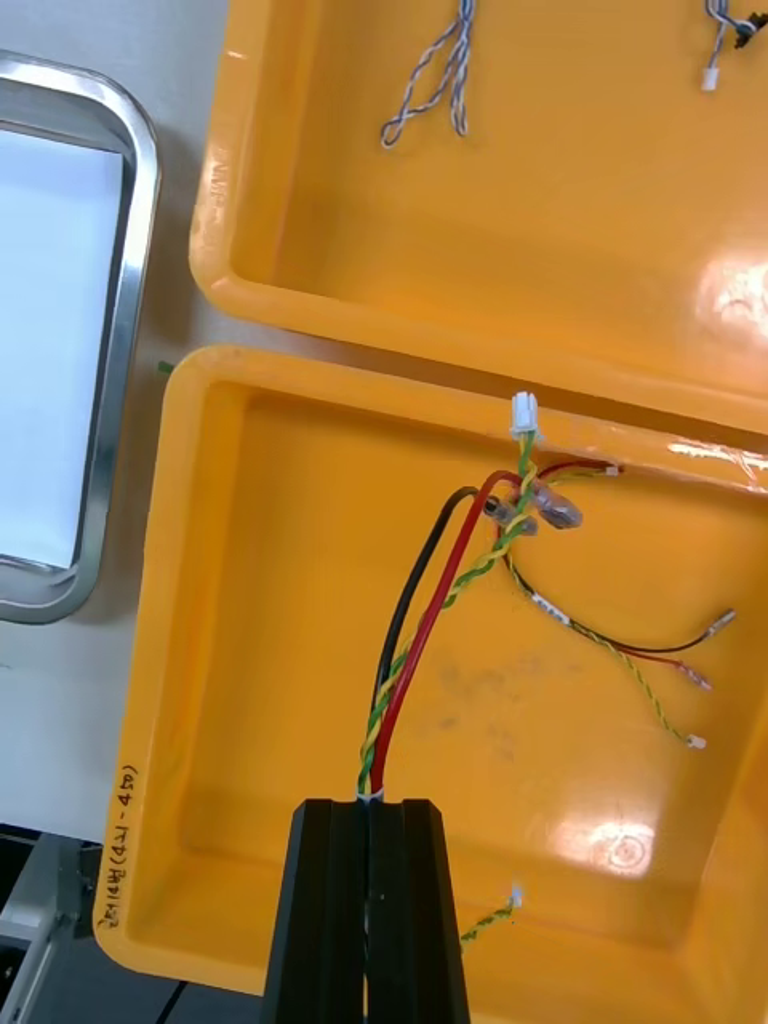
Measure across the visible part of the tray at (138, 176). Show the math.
True size ~ 24.0 cm
Opposite edges: (79, 607), (80, 71)
Size in the image = sqrt((80 - 79)**2 + (607 - 71)**2) = 536 px
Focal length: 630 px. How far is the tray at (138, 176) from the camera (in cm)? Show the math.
Distance from the camera = focal length * true size / size in the image = 630 * 24.0 / 536 = 28.2 cm
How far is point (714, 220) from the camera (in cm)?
29.2
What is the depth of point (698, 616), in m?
0.33
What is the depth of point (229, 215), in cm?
24.2
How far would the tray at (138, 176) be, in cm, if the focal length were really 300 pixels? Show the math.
Distance from the camera = focal length * true size / size in the image = 300 * 24.0 / 536 = 13.4 cm
